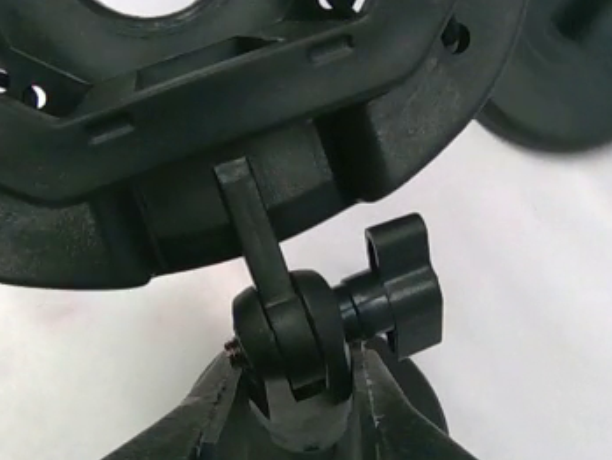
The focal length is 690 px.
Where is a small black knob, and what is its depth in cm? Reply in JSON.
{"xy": [393, 299], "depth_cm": 11.8}
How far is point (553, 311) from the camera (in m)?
0.318
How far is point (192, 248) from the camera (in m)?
0.107
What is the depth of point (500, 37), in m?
0.099
